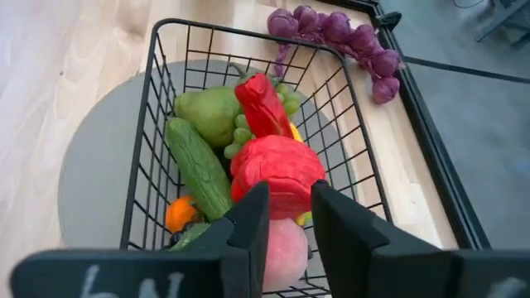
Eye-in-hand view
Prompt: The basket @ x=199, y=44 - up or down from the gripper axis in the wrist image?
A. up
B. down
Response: A

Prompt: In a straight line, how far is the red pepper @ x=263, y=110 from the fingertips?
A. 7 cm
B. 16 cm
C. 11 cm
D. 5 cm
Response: B

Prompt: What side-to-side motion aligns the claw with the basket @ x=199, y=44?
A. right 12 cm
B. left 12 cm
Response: B

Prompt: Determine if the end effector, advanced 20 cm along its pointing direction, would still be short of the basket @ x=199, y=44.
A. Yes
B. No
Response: A

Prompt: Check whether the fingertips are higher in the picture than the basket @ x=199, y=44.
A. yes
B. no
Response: B

